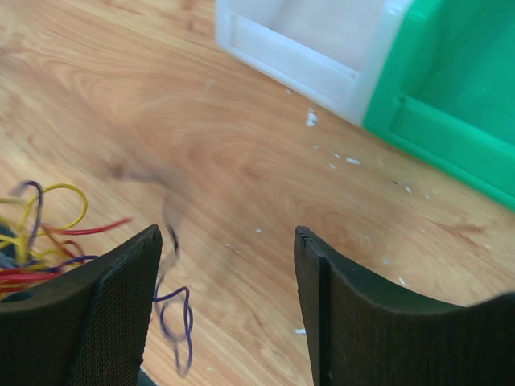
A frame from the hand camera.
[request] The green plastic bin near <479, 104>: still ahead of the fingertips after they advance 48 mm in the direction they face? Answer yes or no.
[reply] yes
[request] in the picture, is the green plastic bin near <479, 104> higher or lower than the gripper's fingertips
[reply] higher
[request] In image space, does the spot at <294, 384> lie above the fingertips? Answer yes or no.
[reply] no
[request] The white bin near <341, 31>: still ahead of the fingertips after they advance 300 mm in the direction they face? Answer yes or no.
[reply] no
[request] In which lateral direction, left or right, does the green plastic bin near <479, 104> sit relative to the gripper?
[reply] right
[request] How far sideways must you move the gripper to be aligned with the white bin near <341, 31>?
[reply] right 75 mm
